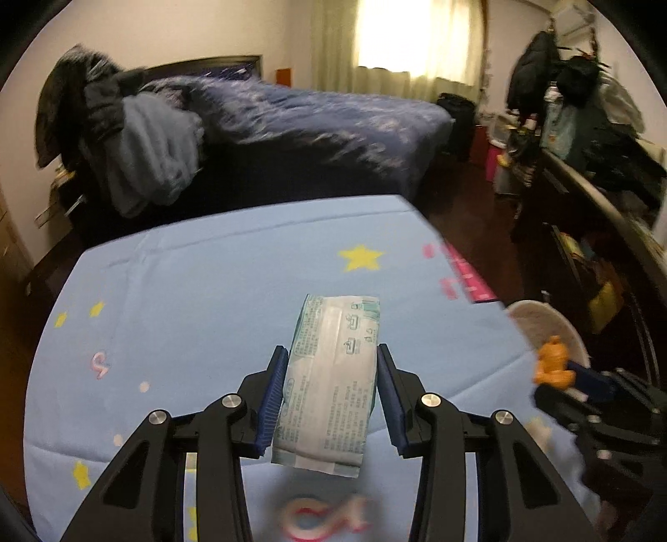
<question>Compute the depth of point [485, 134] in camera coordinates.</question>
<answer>About 1.939 m</answer>
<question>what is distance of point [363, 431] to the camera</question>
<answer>About 0.094 m</answer>
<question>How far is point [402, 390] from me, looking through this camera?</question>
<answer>About 0.085 m</answer>
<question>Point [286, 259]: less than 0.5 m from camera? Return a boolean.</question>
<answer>True</answer>
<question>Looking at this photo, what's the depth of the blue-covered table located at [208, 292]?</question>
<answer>About 0.238 m</answer>
